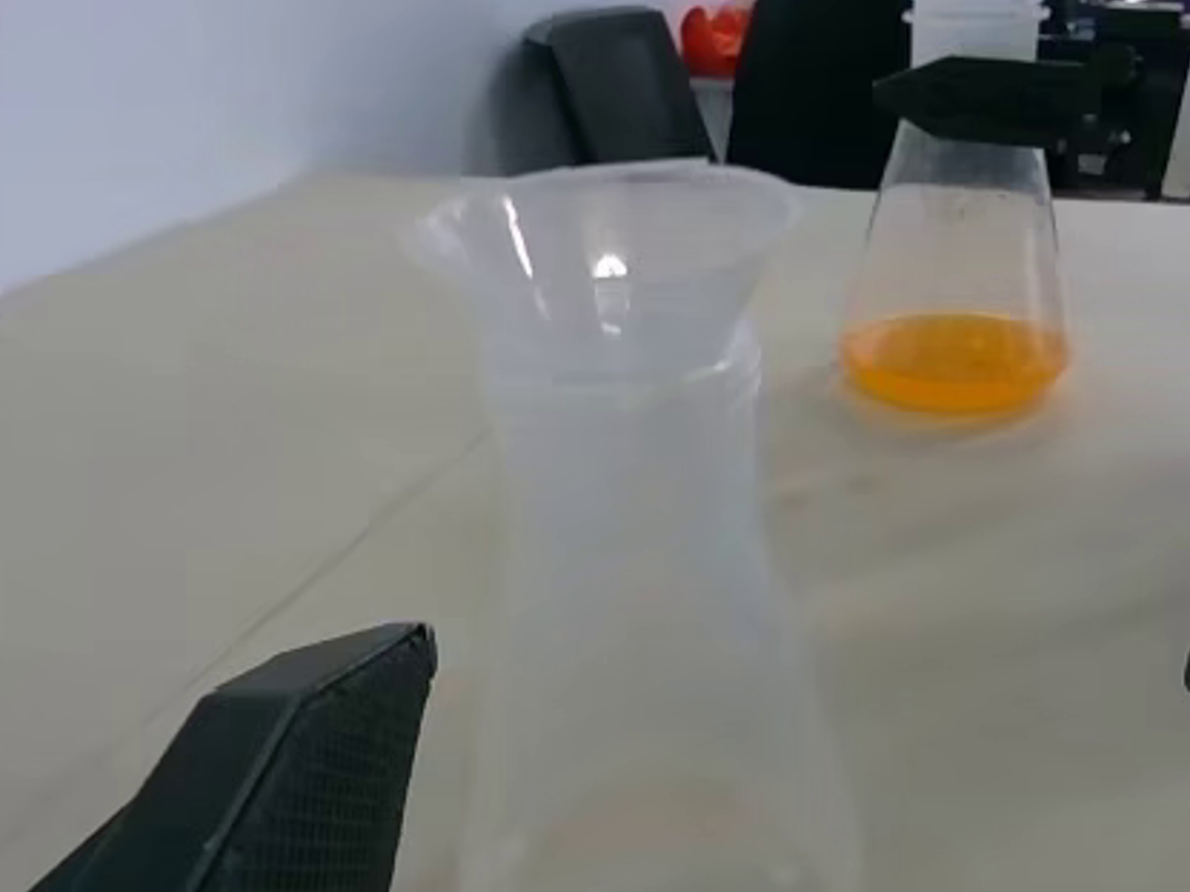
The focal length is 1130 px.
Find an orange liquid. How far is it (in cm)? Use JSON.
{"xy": [936, 364], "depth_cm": 42.4}
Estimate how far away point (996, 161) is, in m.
0.372
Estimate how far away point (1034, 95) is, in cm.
34.0
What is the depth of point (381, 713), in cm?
8.8
